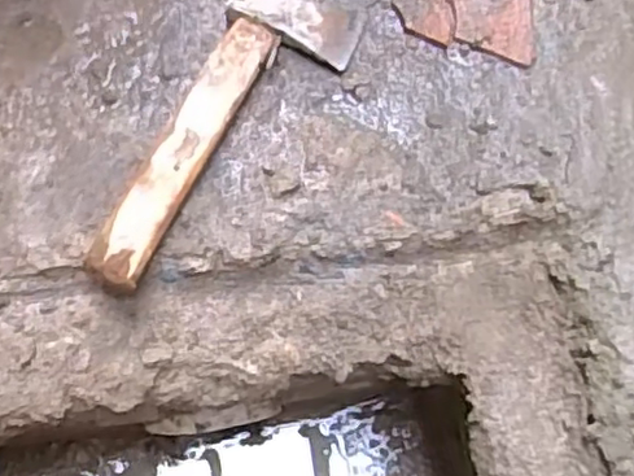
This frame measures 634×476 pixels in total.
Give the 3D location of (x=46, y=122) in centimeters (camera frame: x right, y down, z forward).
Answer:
(-19.9, -8.5, 57.9)

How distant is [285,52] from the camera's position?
0.604 meters

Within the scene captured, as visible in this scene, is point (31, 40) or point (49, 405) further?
point (31, 40)

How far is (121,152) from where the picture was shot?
56.7 cm

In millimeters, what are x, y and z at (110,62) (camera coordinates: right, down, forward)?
(-154, -131, 591)

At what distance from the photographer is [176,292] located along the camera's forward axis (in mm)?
564

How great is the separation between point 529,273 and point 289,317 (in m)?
0.173

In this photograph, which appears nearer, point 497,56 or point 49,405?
point 49,405

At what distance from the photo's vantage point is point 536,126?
598 mm

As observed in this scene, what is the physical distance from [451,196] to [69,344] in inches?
11.29

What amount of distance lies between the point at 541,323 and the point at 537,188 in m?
0.094

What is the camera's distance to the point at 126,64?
0.592 meters

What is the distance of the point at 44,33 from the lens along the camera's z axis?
1.978 feet

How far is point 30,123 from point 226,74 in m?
0.149

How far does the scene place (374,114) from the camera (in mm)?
597

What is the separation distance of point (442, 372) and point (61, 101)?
0.338 meters

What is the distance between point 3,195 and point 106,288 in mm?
99

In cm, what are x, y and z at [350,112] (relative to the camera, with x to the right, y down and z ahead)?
(2.4, -9.3, 59.6)

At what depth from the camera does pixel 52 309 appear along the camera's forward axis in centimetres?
55.4

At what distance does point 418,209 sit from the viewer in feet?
1.881
